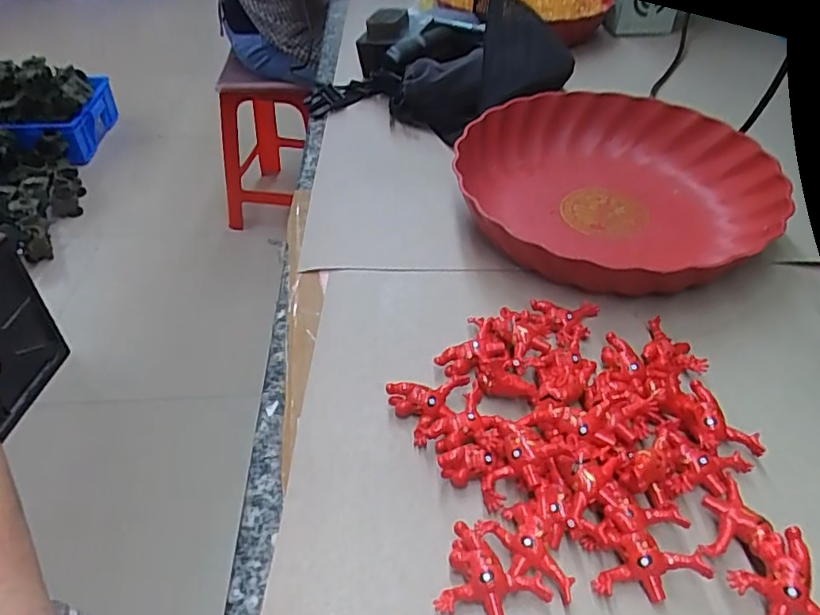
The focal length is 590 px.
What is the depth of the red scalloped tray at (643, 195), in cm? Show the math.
Endpoints: (458, 188), (792, 188)
Physical span ≈ 27.2 cm
Span in pixels = 792 − 458 = 334 px
Depth = focal length × physical span / span in pixels = 590 × 27.2 / 334 = 48.0 cm
